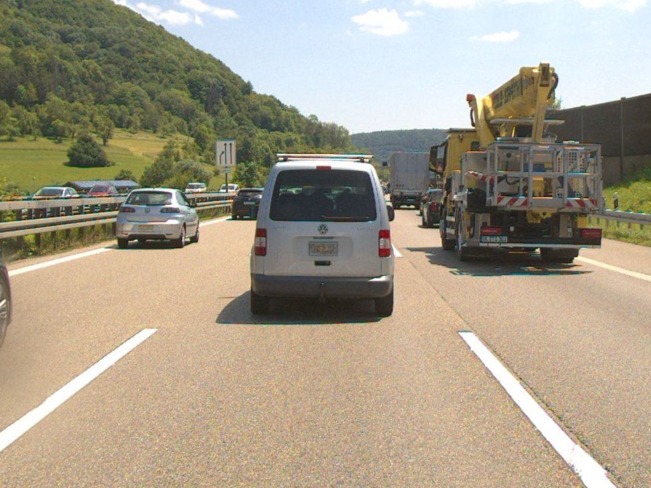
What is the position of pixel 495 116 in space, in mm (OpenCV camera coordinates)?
(4135, -2945, 24765)

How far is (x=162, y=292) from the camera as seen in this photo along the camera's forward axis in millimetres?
15128

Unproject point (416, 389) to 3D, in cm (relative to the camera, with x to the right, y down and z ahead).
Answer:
(70, 105, 790)

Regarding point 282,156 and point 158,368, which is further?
point 282,156

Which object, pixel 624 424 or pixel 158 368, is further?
pixel 158 368

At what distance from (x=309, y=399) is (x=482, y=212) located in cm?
1366

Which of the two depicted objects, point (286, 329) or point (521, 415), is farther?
point (286, 329)

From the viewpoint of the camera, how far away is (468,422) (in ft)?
22.1

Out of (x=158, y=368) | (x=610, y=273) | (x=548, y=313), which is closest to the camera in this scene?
(x=158, y=368)

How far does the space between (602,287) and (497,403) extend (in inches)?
353

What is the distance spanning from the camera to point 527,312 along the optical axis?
1259 cm

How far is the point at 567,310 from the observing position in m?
12.9

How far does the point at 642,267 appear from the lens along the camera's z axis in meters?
19.6

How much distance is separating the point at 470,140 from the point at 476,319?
46.5 feet

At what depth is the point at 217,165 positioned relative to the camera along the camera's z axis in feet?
214

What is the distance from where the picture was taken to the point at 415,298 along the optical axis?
14.2m

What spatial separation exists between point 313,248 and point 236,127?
5406cm

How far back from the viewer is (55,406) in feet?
23.8

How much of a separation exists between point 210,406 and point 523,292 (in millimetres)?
8785

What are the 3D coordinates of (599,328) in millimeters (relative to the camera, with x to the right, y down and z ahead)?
(2993, 878, 11191)

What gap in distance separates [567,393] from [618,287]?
8557mm

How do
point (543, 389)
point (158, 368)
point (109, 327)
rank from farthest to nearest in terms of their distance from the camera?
point (109, 327)
point (158, 368)
point (543, 389)

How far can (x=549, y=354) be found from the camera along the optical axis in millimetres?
9390
